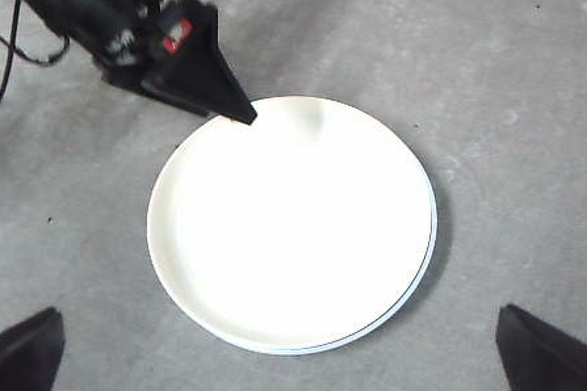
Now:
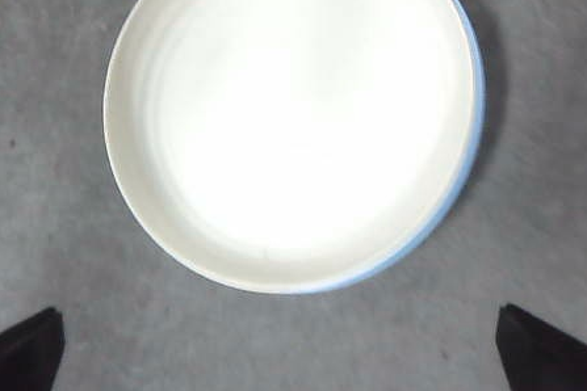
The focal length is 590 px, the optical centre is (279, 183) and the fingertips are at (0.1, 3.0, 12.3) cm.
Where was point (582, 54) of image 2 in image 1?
[504, 226]
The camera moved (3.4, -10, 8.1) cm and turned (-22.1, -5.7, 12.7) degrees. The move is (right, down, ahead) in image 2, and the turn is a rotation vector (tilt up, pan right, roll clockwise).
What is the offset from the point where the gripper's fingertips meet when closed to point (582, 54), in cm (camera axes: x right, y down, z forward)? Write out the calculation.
Match in image 1: (504, 226)
Lens distortion: small
With the camera's turn undone = (504, 226) rotated by (22.1, 5.7, -12.7) degrees = (570, -75)
Parallax in y = -75 - 54 = -129 px
Pixels from centre = -75 - 183 = -258 px
Depth = (focal length * move down - pixels from centre * move ahead) / parallax = (590 * (-10) - (-258) * 8.1) / (-129) = (-5900 - (-2089.8)) / (-129) = -3810.2 / (-129) = 29.5 cm
Right of the camera ≈ 15.0 cm
Down from the camera ≈ -6.4 cm
Offset = (right, down, depth) - fingertips = (15.0, -6.4, 29.5) - (0.1, 3.0, 12.3) = (14.9, -9.4, 17.2) cm
Would the fingertips close on that exact spot? no
